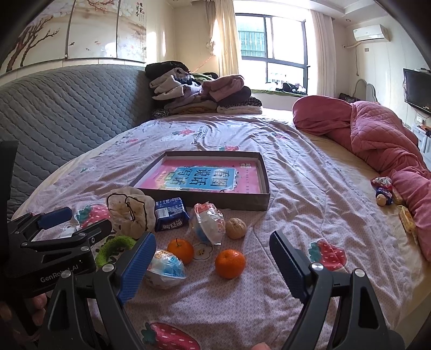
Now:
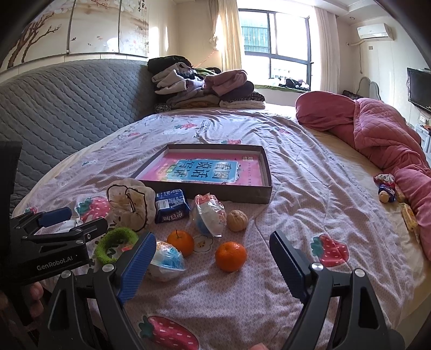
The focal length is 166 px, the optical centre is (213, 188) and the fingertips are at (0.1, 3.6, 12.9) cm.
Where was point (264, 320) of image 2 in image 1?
[264, 325]
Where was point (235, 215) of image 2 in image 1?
[233, 223]
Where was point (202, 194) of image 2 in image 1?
[201, 202]
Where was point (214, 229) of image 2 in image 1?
[213, 237]
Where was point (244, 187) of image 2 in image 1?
[242, 195]
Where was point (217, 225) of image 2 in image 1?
[216, 233]
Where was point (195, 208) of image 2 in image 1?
[194, 216]
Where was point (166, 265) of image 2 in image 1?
[167, 273]
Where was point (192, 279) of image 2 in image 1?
[192, 287]
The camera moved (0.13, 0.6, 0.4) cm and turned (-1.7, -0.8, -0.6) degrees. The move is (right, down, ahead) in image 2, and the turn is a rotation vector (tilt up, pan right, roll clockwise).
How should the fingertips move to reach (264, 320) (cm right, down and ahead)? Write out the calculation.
Match in image 1: (264, 325)
Lens distortion: too large to triangulate
Estimated depth ≈ 13.3 cm
Right of the camera ≈ 5.6 cm
Down from the camera ≈ 14.6 cm
From the fingertips = (right, down, depth) - fingertips = (5.6, 14.6, 13.3) - (0.1, 3.6, 12.9) = (5.5, 11.0, 0.4) cm
Between the fingers? no
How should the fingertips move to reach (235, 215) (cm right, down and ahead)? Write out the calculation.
Match in image 1: (233, 223)
Lens distortion: small
With the camera's turn undone = (233, 223) rotated by (1.7, 0.8, 0.6) degrees = (235, 218)
Parallax in y = 218 - 215 = 3 px, too small to triangulate
Estimated depth ≈ 24.4 cm
Right of the camera = (x - centre x) * depth / focal length = (235 - 213) * 24.4 / 166 = 3.2 cm
Down from the camera = (y - centre y) * depth / focal length = (215 - 188) * 24.4 / 166 = 4.0 cm
From the fingertips = (right, down, depth) - fingertips = (3.2, 4.0, 24.4) - (0.1, 3.6, 12.9) = (3.1, 0.4, 11.5) cm
Between the fingers? no
